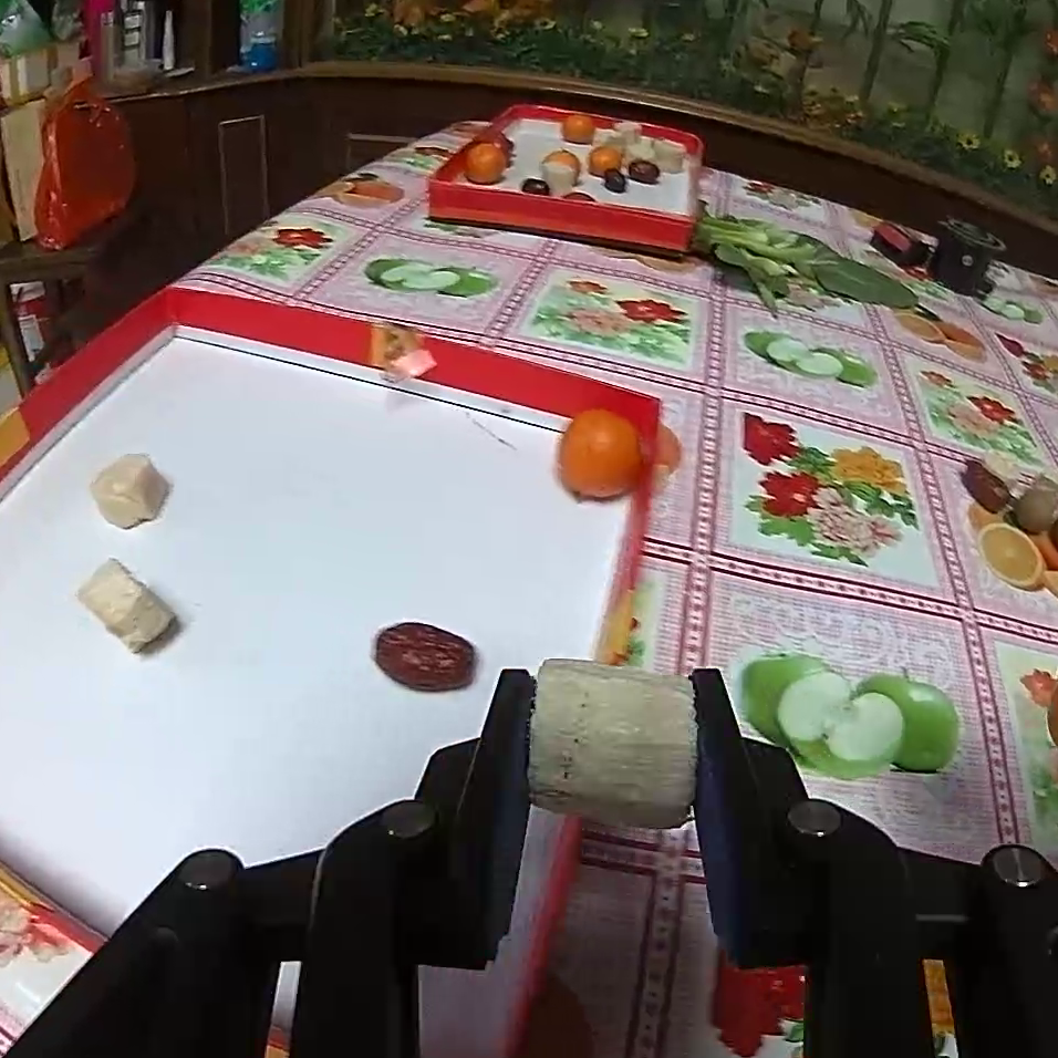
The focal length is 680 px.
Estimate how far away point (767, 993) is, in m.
0.136
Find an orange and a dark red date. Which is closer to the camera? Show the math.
Orange: pixel (602, 453), depth ≈ 23.9 cm
Dark red date: pixel (425, 655), depth ≈ 17.5 cm
Comparison: 17.5 < 23.9
Closer to the camera: dark red date
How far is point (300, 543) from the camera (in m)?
0.210
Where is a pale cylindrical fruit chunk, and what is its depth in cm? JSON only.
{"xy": [615, 746], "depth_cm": 10.5}
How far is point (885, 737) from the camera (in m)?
0.201
